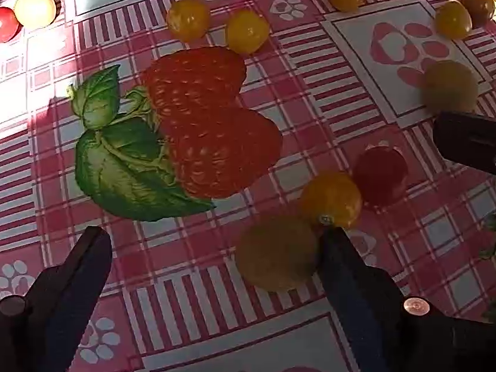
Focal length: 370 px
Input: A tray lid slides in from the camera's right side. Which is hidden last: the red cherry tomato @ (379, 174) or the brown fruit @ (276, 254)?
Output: The brown fruit
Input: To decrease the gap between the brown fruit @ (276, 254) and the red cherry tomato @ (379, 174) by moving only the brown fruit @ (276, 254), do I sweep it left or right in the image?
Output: Right
